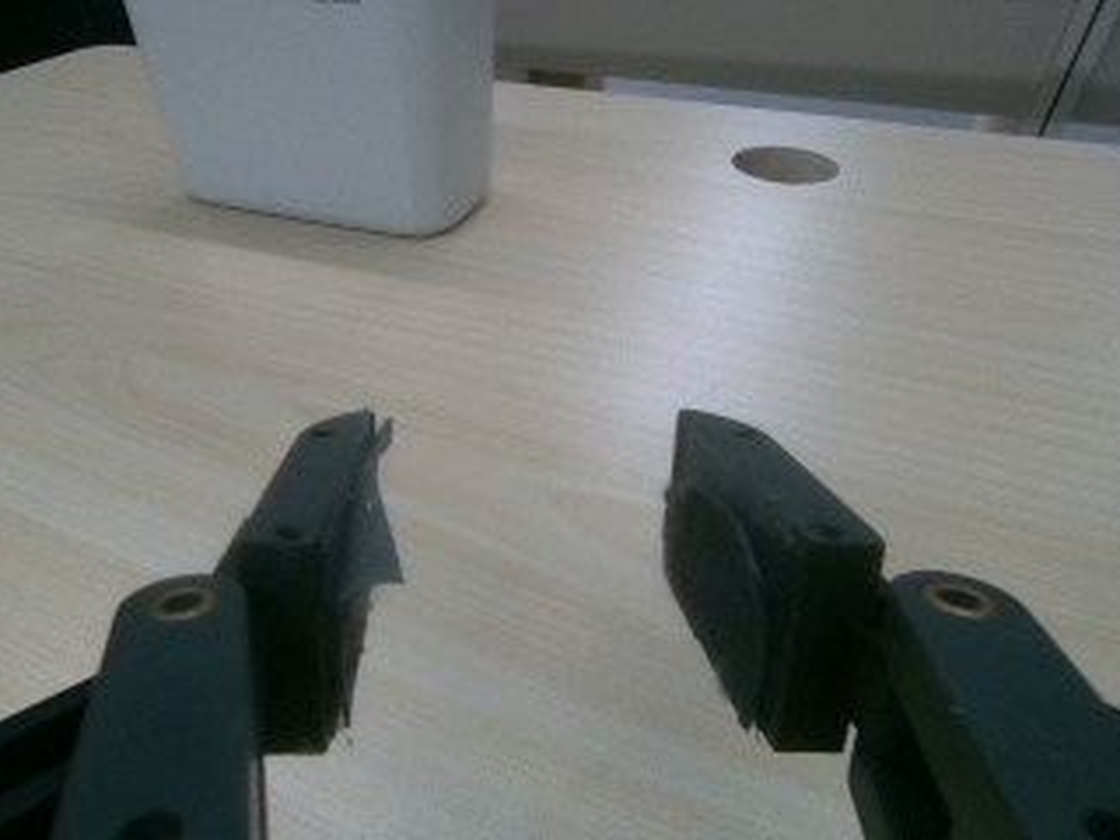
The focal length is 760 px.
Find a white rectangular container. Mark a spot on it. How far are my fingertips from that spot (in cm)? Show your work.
Where the fingertips would meet: pixel (517, 464), depth ≈ 11.2 cm
White rectangular container: pixel (327, 96), depth ≈ 28.8 cm
Ahead = object depth − fingertip depth = 28.8 − 11.2 = 17.6 cm
Right of the fingertips ≈ -5.8 cm
Down from the fingertips ≈ -12.9 cm
Straight-line distance = √(ahead² + right² + down²) = √(17.6² + (-5.8)² + (-12.9)²) = 22.6 cm
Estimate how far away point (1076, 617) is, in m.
0.166
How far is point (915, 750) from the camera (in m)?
0.065
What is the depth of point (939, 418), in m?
0.219
